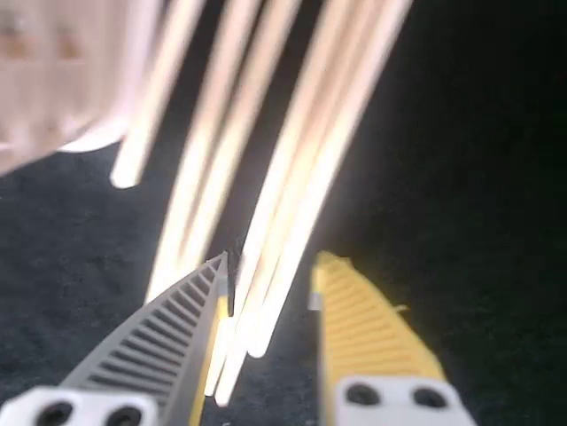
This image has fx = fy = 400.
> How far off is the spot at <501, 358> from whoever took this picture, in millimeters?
127 mm
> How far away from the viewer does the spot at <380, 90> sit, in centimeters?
10.2 cm
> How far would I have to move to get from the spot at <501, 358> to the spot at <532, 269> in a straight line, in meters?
0.032 m
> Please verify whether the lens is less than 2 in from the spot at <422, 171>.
no
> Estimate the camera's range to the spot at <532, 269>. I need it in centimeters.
11.6 cm
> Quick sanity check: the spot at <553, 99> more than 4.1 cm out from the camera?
yes
